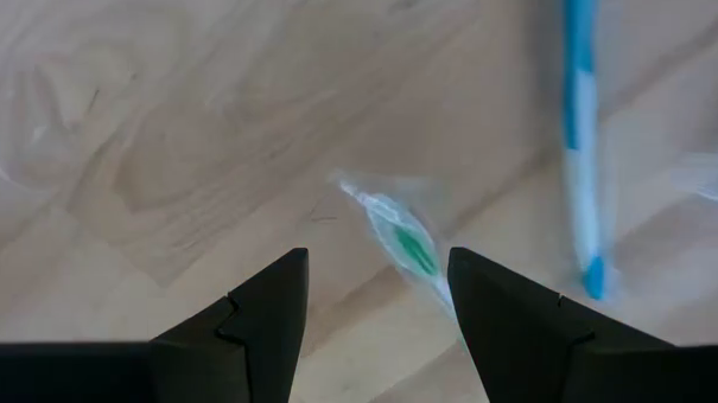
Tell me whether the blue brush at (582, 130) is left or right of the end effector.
right
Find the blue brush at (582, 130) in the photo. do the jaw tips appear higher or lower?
lower
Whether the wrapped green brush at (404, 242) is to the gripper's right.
yes
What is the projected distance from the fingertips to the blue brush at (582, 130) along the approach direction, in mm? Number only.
17
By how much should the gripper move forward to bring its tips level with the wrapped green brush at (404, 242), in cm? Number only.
2.2
